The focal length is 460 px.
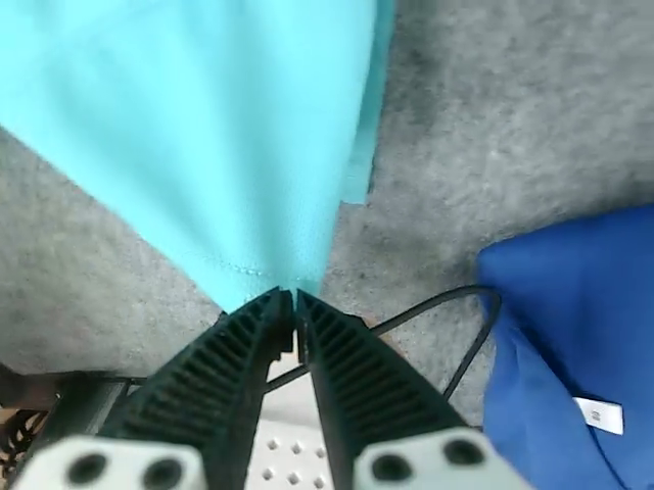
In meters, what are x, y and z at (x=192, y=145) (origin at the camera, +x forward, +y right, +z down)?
(0.164, -0.045, -0.033)

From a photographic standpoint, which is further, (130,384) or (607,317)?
(130,384)

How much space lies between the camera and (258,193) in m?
0.158

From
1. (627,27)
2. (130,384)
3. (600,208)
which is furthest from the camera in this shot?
(130,384)

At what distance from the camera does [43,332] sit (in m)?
0.258

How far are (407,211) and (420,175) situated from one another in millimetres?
17

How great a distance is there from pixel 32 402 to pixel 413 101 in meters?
0.296

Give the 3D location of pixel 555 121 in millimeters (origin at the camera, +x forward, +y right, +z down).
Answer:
(167, 84, -42)

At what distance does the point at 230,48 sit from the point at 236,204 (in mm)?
50

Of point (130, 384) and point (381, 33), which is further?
point (130, 384)

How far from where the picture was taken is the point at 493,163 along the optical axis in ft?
0.584

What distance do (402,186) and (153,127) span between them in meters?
0.096

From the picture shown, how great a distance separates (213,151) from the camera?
16.0 cm

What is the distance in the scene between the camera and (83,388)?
0.265 metres

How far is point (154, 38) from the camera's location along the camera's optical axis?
153mm

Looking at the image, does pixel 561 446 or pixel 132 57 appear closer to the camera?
pixel 132 57

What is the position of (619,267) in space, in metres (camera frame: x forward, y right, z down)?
(0.171, 0.109, 0.011)

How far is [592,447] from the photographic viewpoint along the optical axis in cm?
19.5

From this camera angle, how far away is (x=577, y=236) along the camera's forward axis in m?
0.180

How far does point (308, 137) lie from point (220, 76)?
3.5 centimetres

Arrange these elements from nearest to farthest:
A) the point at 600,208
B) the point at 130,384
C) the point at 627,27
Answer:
the point at 627,27
the point at 600,208
the point at 130,384

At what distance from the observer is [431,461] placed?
2.84 inches

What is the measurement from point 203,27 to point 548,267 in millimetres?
155
